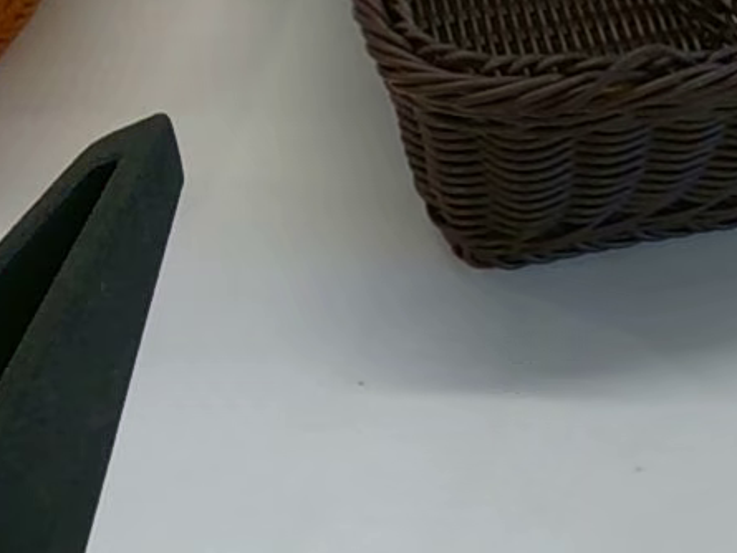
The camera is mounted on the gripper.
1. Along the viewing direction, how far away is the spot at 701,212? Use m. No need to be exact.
Roughly 0.34 metres from the viewpoint.
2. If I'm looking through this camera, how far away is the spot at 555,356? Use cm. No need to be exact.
The spot at 555,356 sits about 32 centimetres away.
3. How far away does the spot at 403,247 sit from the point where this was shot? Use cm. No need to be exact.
I'd estimate 35 centimetres.
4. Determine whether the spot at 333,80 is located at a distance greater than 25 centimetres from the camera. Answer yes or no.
yes
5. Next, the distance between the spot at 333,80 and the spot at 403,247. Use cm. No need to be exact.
Roughly 10 centimetres.
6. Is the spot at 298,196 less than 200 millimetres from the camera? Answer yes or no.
no
